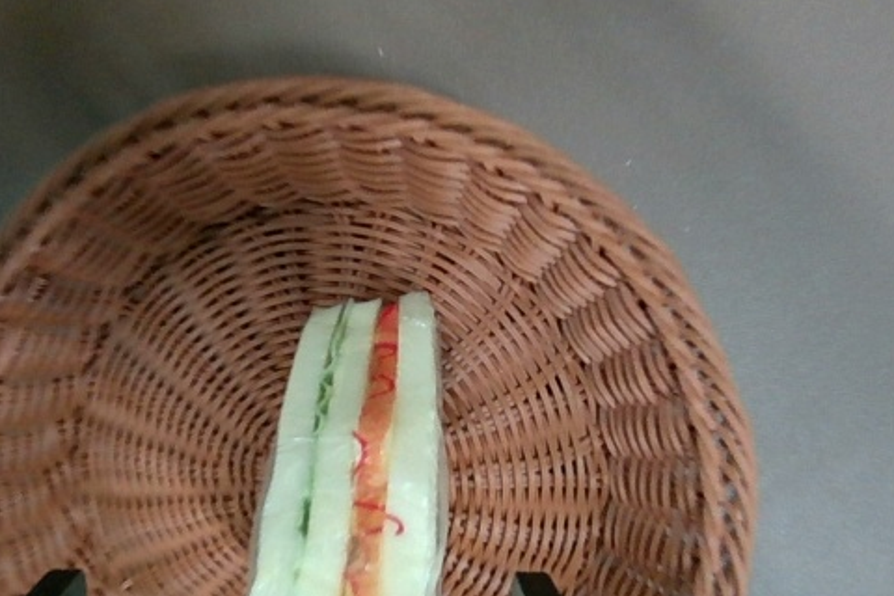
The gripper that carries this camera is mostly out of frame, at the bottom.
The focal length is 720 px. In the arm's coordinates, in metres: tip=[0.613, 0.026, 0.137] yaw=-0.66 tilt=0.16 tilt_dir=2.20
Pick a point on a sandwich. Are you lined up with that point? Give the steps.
Sandwich: at (349, 537)
Spot straight below the gripper: (338, 516)
Offset right in the image ≈ 0.004 m
Offset up in the image ≈ -0.005 m
Image right, in the arm's axes = (cos(yaw), sin(yaw)) = (cos(-0.66), sin(-0.66)) = (0.790, -0.613)
Image up, in the arm's axes = (-sin(yaw), cos(yaw)) = (0.613, 0.790)
Move = offset right · image right + offset up · image up = 0.004 · (0.790, -0.613) + (-0.005) · (0.613, 0.790) = (0.000, -0.006) m
New position = tip + move = (0.613, 0.026) + (0.000, -0.006) = (0.613, 0.020) m
Distance to move = √(0.000² + (-0.006)²) = 0.006 m
Lined up (within 0.02 m)? 0.006 < 0.02, so yes
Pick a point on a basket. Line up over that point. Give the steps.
Basket: at (131, 379)
Spot straight below the gripper: (338, 516)
Offset right in the image ≈ -0.101 m
Offset up in the image ≈ 0.026 m
Image right, in the arm's axes = (cos(yaw), sin(yaw)) = (cos(-0.66), sin(-0.66)) = (0.790, -0.613)
Image up, in the arm's axes = (-sin(yaw), cos(yaw)) = (0.613, 0.790)
Move = offset right · image right + offset up · image up = -0.101 · (0.790, -0.613) + 0.026 · (0.613, 0.790) = (-0.064, 0.082) m
New position = tip + move = (0.613, 0.026) + (-0.064, 0.082) = (0.549, 0.108) m
Distance to move = √((-0.064)² + 0.082²) = 0.104 m
Lined up to begin with (within 0.02 m)? 0.104 ≥ 0.02, so no
